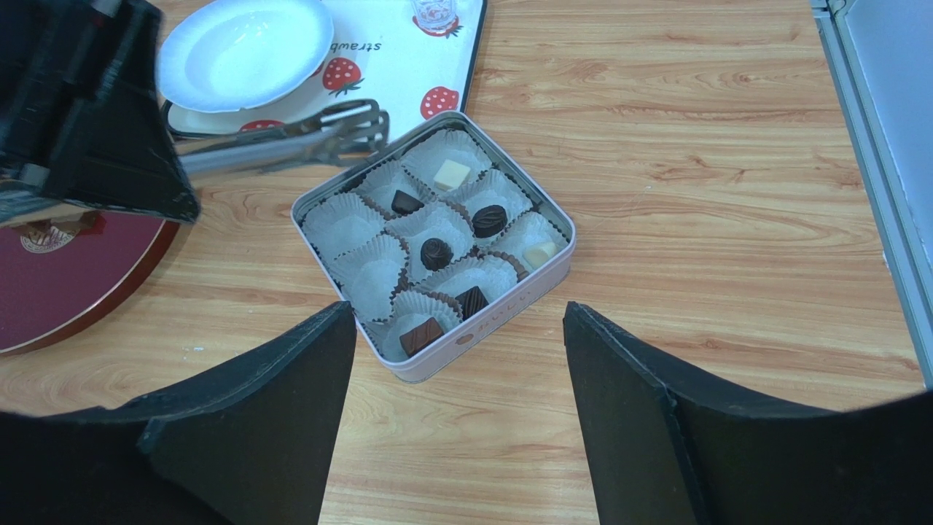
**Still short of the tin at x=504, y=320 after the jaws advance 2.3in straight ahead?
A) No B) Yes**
B

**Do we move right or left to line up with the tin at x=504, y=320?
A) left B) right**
B

